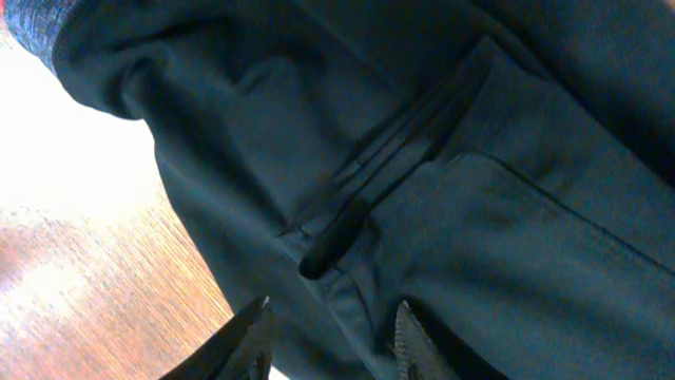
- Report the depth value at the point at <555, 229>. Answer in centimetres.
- Looks like 14.2 centimetres.
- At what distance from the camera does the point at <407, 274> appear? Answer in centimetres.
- The depth is 15.5 centimetres.
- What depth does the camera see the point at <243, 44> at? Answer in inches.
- About 6.3 inches from the camera.
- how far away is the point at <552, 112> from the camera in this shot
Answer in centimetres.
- Somewhere near 13.9 centimetres.
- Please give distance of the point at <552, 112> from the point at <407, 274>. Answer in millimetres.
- Around 91 millimetres, point to point.
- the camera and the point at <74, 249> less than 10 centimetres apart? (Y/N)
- N
